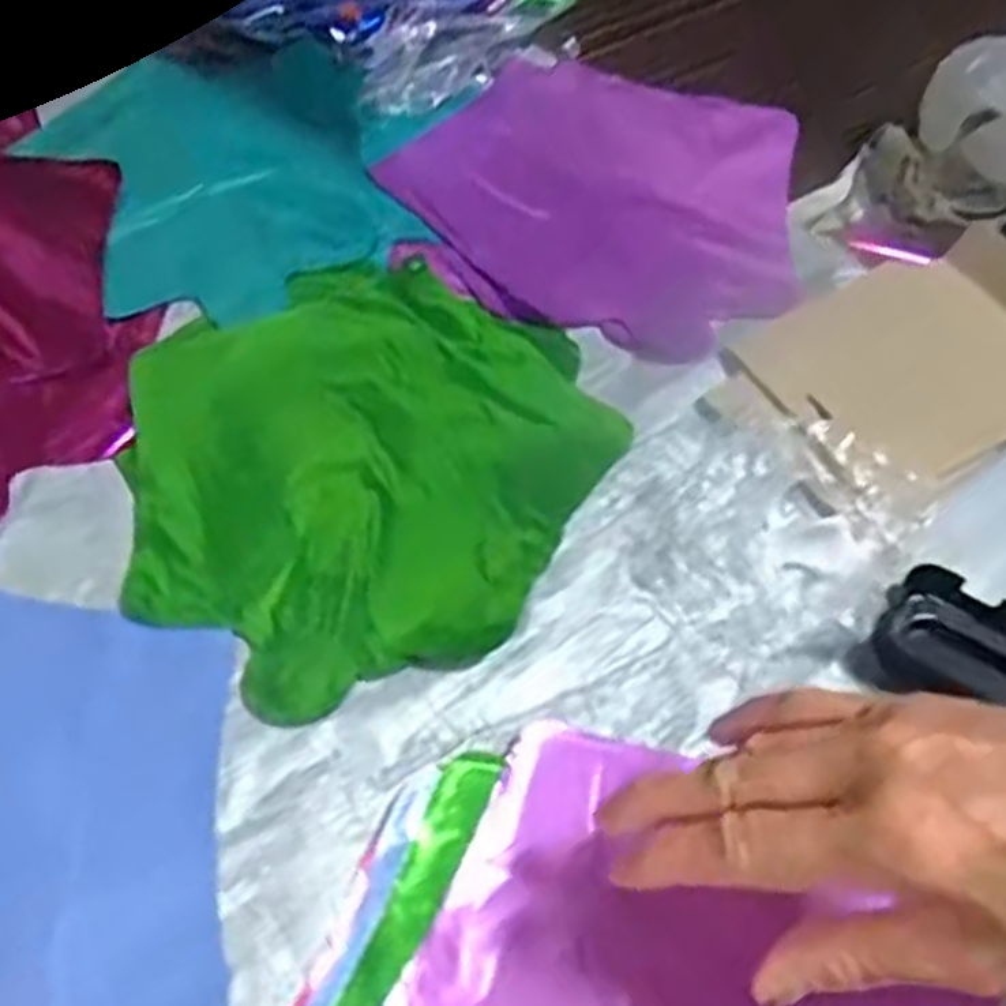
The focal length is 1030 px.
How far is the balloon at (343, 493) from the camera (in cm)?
49.2
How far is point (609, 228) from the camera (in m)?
0.59
